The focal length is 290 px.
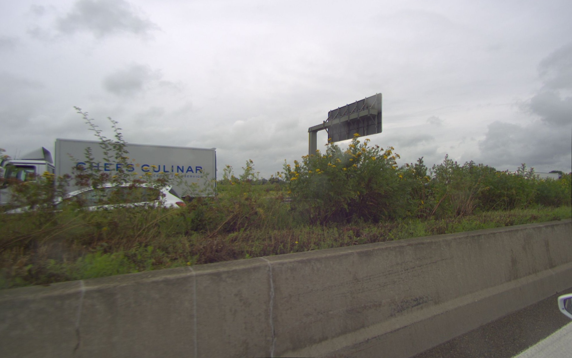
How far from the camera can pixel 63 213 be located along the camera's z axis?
289 cm

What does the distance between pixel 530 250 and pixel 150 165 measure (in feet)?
17.2

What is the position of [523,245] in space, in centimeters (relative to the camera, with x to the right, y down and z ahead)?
(317, 84, 395)

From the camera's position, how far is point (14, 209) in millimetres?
2991

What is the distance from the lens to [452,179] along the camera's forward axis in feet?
21.3

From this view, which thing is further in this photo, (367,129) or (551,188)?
(367,129)

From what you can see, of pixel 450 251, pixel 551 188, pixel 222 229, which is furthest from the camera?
pixel 551 188

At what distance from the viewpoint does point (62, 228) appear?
2.82m

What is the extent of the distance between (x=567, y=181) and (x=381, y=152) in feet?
29.9

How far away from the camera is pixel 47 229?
2962 mm

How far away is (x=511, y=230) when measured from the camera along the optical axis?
3.93 metres

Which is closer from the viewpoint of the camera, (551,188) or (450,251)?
(450,251)

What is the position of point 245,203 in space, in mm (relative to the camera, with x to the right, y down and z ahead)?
(-536, 269, 3671)

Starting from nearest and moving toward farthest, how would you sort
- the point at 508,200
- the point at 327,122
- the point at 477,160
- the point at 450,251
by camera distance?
the point at 450,251
the point at 477,160
the point at 508,200
the point at 327,122

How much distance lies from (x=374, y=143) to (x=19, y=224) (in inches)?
186

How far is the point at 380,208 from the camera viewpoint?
5.00 m

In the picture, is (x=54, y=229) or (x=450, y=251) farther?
(x=450, y=251)

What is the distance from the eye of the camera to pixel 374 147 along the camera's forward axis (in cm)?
497

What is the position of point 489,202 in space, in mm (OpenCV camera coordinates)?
(5334, 541, 7756)

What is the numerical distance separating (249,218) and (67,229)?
6.24 feet

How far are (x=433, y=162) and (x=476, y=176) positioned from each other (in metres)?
1.19

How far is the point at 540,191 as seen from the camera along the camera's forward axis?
28.5 feet

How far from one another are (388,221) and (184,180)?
10.3ft
